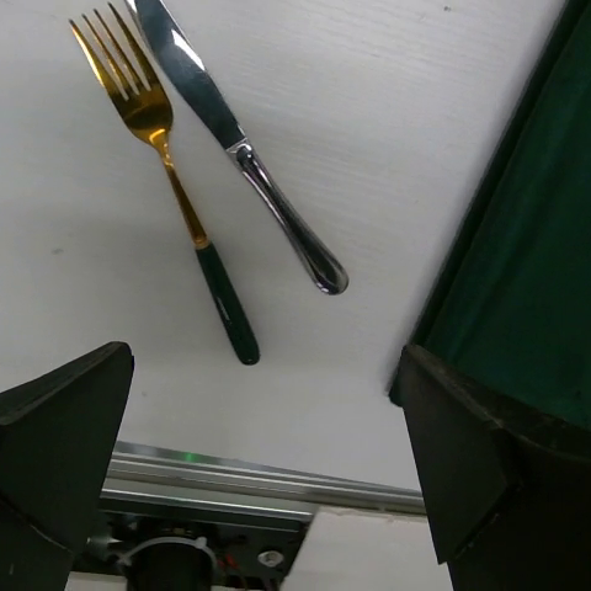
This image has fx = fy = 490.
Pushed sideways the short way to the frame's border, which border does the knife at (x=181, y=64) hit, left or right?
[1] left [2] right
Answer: 1
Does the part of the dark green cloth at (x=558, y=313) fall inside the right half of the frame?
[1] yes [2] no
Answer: 1
